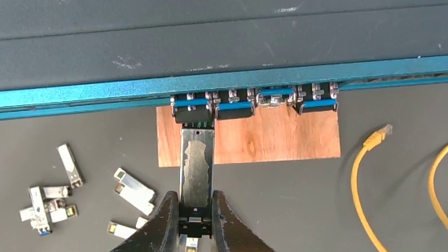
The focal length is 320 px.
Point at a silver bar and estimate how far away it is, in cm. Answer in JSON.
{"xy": [74, 178], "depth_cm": 39.6}
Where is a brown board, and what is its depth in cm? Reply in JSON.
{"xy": [277, 134], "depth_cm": 38.8}
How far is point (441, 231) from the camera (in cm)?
38.8
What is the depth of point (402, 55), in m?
0.099
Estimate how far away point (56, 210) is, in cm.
39.4
